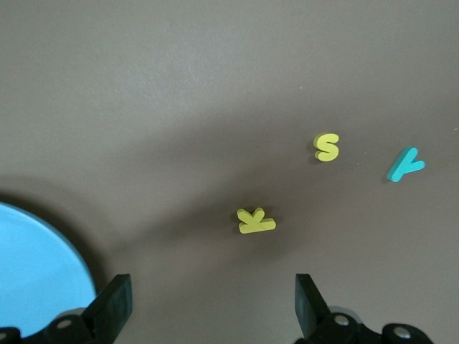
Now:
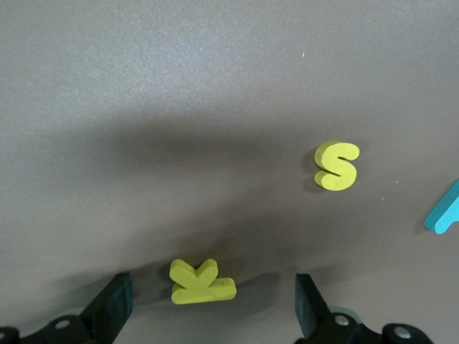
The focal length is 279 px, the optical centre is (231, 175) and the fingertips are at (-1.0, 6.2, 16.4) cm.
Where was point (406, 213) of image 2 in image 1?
[374, 172]
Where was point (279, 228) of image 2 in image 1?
[296, 187]
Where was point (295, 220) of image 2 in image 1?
[305, 181]
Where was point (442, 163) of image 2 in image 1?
[393, 138]
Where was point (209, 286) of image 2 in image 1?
[260, 222]
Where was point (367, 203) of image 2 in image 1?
[348, 167]
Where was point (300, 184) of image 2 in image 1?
[307, 159]
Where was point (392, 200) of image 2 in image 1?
[364, 164]
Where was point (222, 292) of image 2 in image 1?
[268, 225]
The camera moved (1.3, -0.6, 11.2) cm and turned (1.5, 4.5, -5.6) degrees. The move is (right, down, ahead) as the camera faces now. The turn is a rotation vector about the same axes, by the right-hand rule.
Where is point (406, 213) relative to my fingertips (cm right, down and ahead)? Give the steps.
Match in image 1: (374, 172)
Lens distortion: small
Corrected for the turn = (374, 172) rotated by (-1.5, -4.5, 5.6) degrees = (347, 192)
Shift in x = 347 − 406 = -59 px
Pixels from centre = 347 − 231 = 116 px
Depth = (focal length × move right − pixels from centre × move ahead) ÷ shift = (279 × 1.3 − 116 × 11.2) ÷ (-59) = (362.7 − 1299.2) ÷ (-59) = -936.5 ÷ (-59) = 15.9 cm
Right of the camera = (x − centre x) × depth ÷ focal length = (406 − 231) × 15.9 ÷ 279 = 10.0 cm
Down from the camera = (y − centre y) × depth ÷ focal length = (213 − 175) × 15.9 ÷ 279 = 2.2 cm
Offset = (right, down, depth) − fingertips = (10.0, 2.2, 15.9) − (-1.0, 6.2, 16.4) = (11.0, -4.0, -0.5) cm
Is that point where the fingertips would close? no
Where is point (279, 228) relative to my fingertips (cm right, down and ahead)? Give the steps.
Match in image 1: (296, 187)
Lens distortion: small
Corrected for the turn = (296, 187) rotated by (-1.5, -4.5, 5.6) degrees = (272, 199)
Shift in y = 199 − 228 = -29 px
Pixels from centre = 199 − 175 = 24 px
Depth = (focal length × move down − pixels from centre × move ahead) ÷ shift = (279 × (-0.6) − 24 × 11.2) ÷ (-29) = (-167.4 − 268.8) ÷ (-29) = -436.2 ÷ (-29) = 15.0 cm
Right of the camera = (x − centre x) × depth ÷ focal length = (279 − 231) × 15.0 ÷ 279 = 2.6 cm
Down from the camera = (y − centre y) × depth ÷ focal length = (228 − 175) × 15.0 ÷ 279 = 2.8 cm
Offset = (right, down, depth) − fingertips = (2.6, 2.8, 15.0) − (-1.0, 6.2, 16.4) = (3.6, -3.4, -1.4) cm
Is that point where the fingertips would close? no
